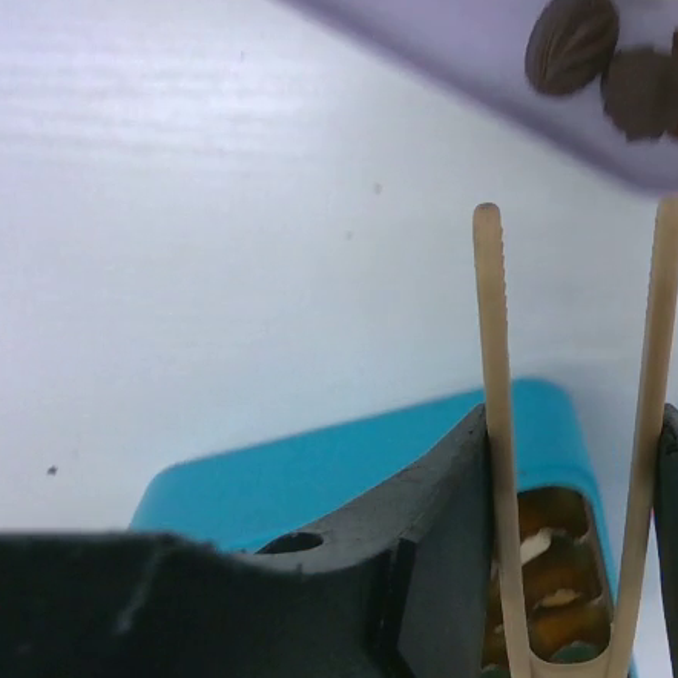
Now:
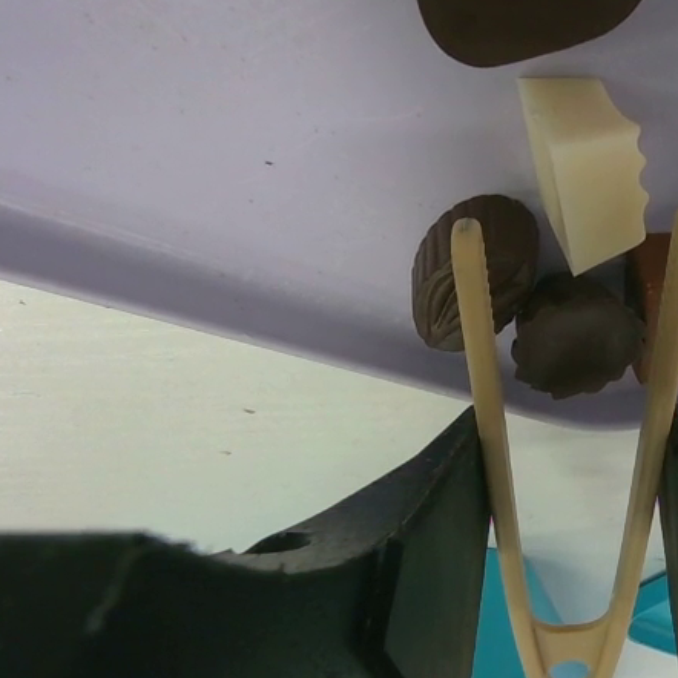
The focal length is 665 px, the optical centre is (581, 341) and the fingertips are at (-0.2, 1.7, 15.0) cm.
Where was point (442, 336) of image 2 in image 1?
[553, 77]
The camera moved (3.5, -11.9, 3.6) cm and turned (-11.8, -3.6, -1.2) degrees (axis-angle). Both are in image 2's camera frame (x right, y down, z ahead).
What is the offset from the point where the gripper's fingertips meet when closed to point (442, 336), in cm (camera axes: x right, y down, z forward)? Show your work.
Match in image 1: (553, 77)
Lens distortion: small
With the camera's turn undone = (553, 77) rotated by (11.8, 3.6, 1.2) degrees = (602, -98)
Disparity in y = -98 − 336 = -434 px
Pixels from centre = -98 − 341 = -439 px
Depth = (focal length × move down − pixels from centre × move ahead) ÷ disparity = (665 × (-11.9) − (-439) × 3.6) ÷ (-434) = (-7913.5 − (-1580.4)) ÷ (-434) = -6333.1 ÷ (-434) = 14.6 cm
Right of the camera = (x − centre x) × depth ÷ focal length = (442 − 581) × 14.6 ÷ 665 = -3.1 cm
Down from the camera = (y − centre y) × depth ÷ focal length = (336 − 341) × 14.6 ÷ 665 = -0.1 cm
From the fingertips = (right, down, depth) − fingertips = (-3.1, -0.1, 14.6) − (-0.2, 1.7, 15.0) = (-2.9, -1.8, -0.4) cm
Between the fingers? maybe
